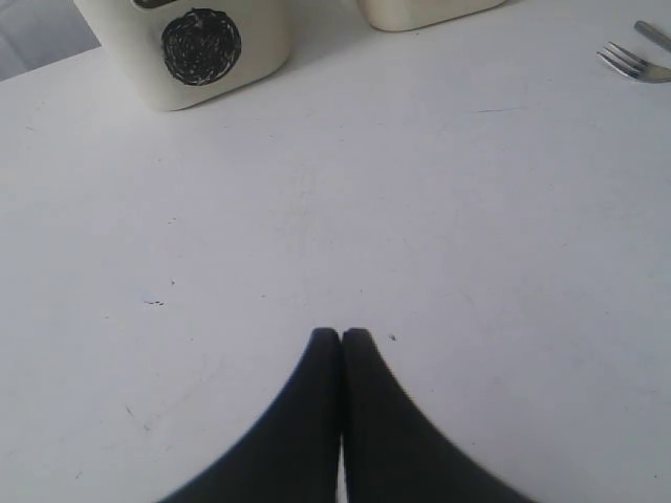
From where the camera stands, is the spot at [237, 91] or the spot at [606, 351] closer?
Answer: spot at [606, 351]
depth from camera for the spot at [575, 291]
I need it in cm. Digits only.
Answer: 26.3
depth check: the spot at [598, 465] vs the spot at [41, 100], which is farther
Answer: spot at [41, 100]
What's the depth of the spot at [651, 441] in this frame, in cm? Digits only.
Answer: 20.9
